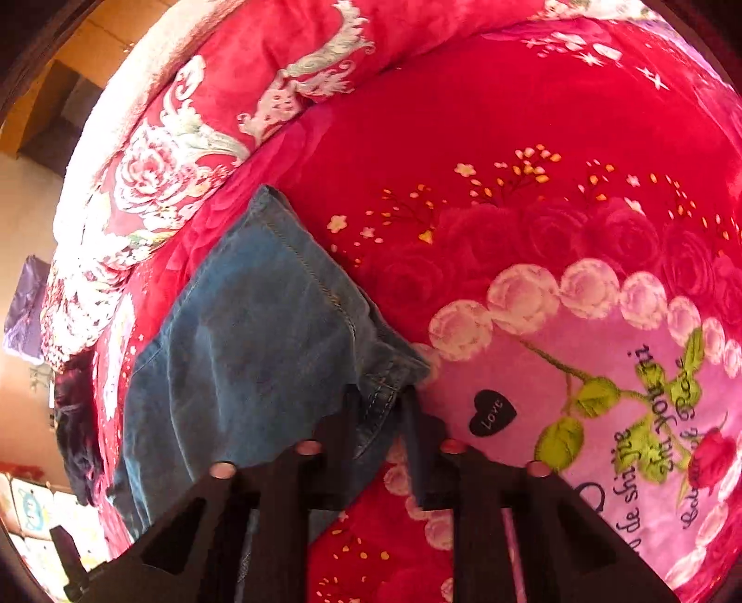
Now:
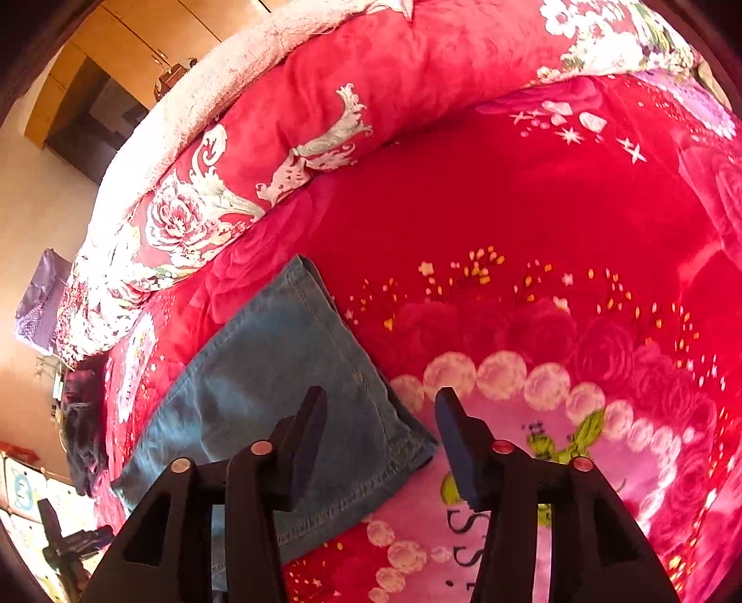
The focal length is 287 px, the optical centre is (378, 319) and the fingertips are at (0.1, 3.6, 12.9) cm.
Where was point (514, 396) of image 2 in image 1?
[611, 314]
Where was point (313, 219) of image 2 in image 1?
[306, 147]
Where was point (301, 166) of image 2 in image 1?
[291, 90]
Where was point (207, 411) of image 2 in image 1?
[176, 385]
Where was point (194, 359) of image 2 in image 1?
[162, 326]
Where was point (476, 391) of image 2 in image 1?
[564, 310]
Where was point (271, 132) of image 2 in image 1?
[256, 52]
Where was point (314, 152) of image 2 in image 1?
[307, 70]
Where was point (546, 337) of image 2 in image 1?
[629, 242]
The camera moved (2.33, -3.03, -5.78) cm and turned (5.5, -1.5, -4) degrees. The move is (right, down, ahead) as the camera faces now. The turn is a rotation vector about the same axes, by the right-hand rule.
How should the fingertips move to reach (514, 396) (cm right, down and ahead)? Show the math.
Same point in image 1: (611, 314)
Lens distortion: too large to triangulate
Estimated depth ≈ 14.6 cm
Right of the camera ≈ 7.8 cm
Down from the camera ≈ 4.4 cm
Offset = (right, down, depth) − fingertips = (7.8, 4.4, 14.6) − (0.1, 3.6, 12.9) = (7.7, 0.8, 1.7) cm
Between the fingers? no
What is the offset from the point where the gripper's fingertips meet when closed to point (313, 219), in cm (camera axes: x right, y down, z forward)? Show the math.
Same point in image 1: (306, 147)
Lens distortion: too large to triangulate
Estimated depth ≈ 29.1 cm
Right of the camera ≈ -7.0 cm
Down from the camera ≈ -10.9 cm
Offset = (right, down, depth) − fingertips = (-7.0, -10.9, 29.1) − (0.1, 3.6, 12.9) = (-7.1, -14.5, 16.2) cm
Between the fingers? no
